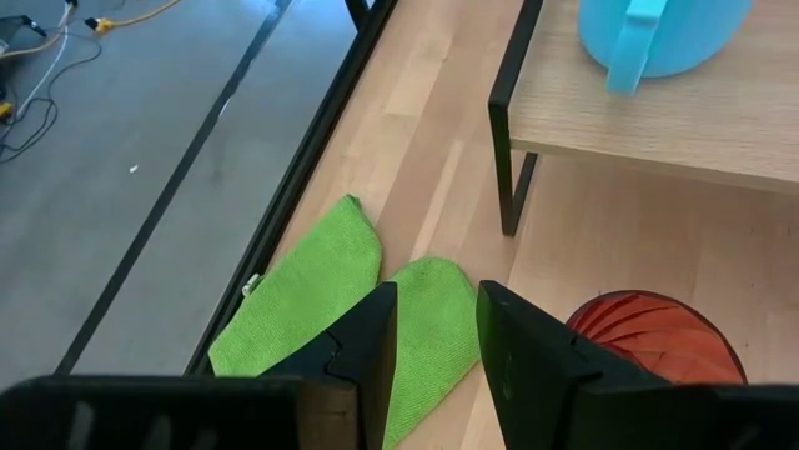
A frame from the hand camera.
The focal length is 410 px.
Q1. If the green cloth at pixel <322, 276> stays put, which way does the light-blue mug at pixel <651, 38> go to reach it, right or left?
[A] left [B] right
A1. A

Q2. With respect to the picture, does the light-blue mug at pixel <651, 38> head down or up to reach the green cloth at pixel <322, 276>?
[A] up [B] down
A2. B

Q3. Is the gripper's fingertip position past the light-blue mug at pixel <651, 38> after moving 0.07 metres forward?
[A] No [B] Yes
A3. A

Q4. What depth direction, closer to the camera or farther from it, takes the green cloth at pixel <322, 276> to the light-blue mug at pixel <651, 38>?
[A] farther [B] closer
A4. B

